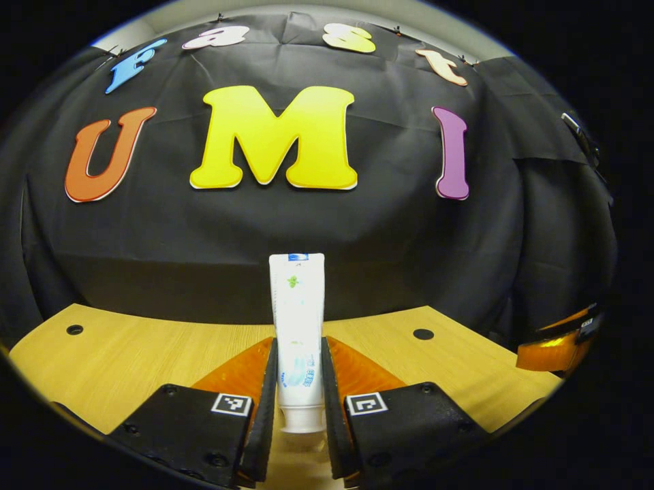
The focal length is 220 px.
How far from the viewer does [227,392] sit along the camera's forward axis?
0.066 metres

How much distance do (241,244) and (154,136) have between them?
0.375 m

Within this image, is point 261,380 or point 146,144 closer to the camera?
point 261,380

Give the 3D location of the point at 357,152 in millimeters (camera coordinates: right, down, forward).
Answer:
(70, -227, 427)

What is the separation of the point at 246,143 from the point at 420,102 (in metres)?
0.519

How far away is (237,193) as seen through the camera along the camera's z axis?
386 mm

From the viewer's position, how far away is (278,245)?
404 millimetres

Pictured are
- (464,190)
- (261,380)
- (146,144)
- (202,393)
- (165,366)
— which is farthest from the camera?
(464,190)

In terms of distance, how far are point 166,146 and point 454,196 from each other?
0.728 metres

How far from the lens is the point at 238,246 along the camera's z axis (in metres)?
0.383

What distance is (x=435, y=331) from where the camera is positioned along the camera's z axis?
418mm

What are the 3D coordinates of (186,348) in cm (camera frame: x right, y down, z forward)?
(-24.9, 21.4, 28.7)

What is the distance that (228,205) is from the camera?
0.381 meters

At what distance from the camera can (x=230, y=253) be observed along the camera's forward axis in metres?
0.379

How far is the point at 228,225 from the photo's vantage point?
0.379 meters

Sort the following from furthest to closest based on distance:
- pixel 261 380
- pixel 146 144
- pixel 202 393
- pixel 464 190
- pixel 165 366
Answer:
pixel 464 190, pixel 146 144, pixel 165 366, pixel 261 380, pixel 202 393

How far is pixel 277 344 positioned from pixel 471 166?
699 mm

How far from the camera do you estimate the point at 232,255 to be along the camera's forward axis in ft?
1.246

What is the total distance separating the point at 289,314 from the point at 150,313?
1.429 feet

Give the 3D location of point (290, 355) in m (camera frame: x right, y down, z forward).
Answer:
(-0.020, 0.075, 0.112)

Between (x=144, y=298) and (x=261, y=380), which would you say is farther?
(x=144, y=298)

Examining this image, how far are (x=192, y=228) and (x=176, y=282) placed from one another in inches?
5.04

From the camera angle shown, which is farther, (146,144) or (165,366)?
(146,144)
